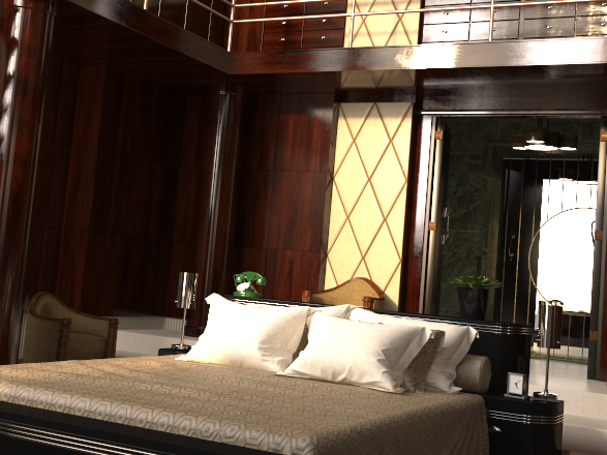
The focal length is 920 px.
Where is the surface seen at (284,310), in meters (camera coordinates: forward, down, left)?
(3.88, 0.35, 0.08)

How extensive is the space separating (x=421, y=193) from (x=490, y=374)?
2.91m

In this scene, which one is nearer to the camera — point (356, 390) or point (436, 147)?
point (356, 390)

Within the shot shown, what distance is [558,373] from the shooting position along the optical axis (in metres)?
6.47

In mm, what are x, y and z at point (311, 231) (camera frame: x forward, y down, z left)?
(6922, 26, -61)

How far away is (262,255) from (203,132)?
3.81 ft

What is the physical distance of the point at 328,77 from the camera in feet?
21.1

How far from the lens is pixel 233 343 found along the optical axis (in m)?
3.83

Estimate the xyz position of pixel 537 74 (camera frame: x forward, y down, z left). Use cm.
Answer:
(586, -98, -150)

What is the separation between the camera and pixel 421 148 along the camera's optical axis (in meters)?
6.83

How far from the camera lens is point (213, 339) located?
12.7 feet

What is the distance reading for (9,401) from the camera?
2830 millimetres

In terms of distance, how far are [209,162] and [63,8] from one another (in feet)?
6.56

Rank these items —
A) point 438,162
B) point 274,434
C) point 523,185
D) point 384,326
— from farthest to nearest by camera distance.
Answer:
point 523,185
point 438,162
point 384,326
point 274,434

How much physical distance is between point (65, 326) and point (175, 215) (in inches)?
83.5

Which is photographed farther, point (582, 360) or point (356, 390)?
point (582, 360)

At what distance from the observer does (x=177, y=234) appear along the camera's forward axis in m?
7.46

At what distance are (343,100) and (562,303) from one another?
8.92ft

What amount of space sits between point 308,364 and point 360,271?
3.21 m

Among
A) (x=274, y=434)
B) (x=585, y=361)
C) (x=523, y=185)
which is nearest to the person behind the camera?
(x=274, y=434)

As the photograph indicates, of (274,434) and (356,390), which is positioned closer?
(274,434)

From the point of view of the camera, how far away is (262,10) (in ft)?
24.5

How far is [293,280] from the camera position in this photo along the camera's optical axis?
696 centimetres
